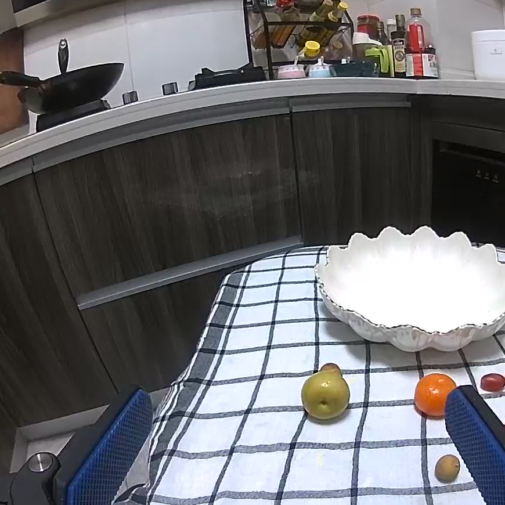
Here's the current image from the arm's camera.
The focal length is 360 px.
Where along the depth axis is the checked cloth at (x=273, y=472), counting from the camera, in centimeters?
Approximately 28.9 cm.
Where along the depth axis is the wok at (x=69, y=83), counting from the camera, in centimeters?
Approximately 64.3 cm.
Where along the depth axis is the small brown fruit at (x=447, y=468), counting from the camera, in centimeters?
Approximately 25.3 cm.
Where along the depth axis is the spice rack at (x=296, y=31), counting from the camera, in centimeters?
Approximately 101.2 cm.
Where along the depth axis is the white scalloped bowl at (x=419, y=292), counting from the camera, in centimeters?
Approximately 52.5 cm.
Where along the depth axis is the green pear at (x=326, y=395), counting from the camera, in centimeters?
Approximately 32.6 cm.
